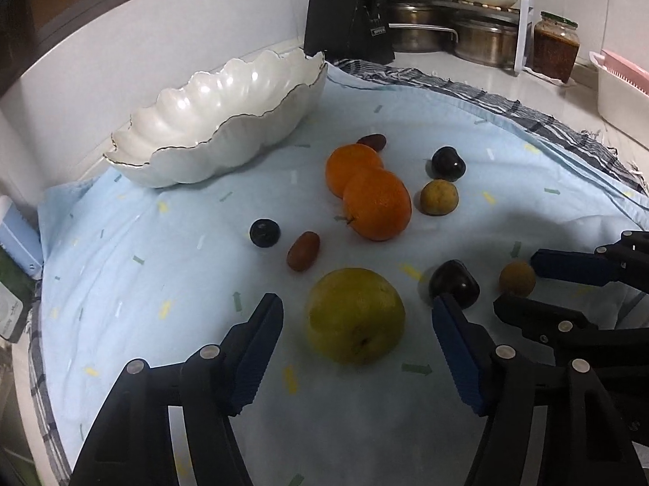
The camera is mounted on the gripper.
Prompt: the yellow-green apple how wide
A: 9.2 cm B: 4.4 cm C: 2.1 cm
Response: B

